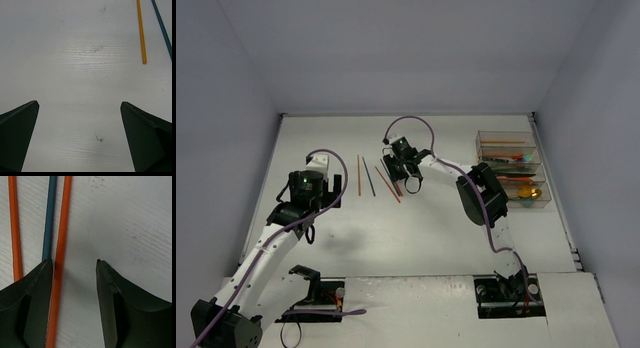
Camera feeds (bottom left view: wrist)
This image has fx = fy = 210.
- What left-right shift would put the TCP in line with the shorter orange chopstick at (12, 209)?
- left by 4.3 centimetres
- How far must you still advance to be level with the teal chopstick at (52, 188)?
- roughly 3.8 centimetres
- How far sideways must you move the gripper to be aligned with the teal chopstick at (52, 188)?
- left by 1.4 centimetres
- Forward distance along the approach axis, fingertips to the shorter orange chopstick at (12, 209)?
- roughly 3.0 centimetres
- How far left/right must the TCP travel to sit in line with the long orange chopstick at (64, 203)?
- left by 0.6 centimetres
